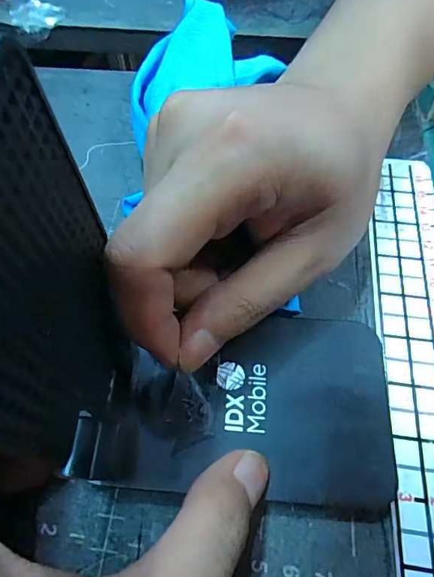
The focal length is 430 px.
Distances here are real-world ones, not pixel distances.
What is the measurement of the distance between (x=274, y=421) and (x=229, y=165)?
89 millimetres

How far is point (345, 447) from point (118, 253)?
10.1cm

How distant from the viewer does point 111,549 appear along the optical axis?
0.136m

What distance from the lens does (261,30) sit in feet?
0.935

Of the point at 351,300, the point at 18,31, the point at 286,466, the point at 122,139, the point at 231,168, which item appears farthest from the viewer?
the point at 18,31

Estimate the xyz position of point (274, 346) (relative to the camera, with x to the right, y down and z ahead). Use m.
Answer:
(0.021, 0.022, 0.162)

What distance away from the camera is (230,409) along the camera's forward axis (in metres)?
0.151

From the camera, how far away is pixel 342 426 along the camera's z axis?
0.151 metres

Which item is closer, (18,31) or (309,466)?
(309,466)

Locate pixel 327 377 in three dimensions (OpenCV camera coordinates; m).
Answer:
(0.040, 0.033, 0.159)

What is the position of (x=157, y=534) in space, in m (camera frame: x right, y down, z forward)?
(-0.020, 0.081, 0.139)

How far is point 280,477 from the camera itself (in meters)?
0.141

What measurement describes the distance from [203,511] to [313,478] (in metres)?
0.045

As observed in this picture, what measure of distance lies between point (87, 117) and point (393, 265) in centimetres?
20.8

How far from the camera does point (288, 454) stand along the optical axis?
14.5cm

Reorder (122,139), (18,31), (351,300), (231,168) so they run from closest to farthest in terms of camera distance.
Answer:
1. (231,168)
2. (351,300)
3. (122,139)
4. (18,31)

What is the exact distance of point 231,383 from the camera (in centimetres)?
15.5

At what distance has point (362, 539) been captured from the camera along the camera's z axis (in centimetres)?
14.0

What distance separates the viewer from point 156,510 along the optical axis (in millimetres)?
142

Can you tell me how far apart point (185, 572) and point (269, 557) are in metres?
0.048

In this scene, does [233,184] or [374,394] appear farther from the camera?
[374,394]

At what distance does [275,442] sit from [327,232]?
0.240 ft

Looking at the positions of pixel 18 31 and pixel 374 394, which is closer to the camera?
pixel 374 394
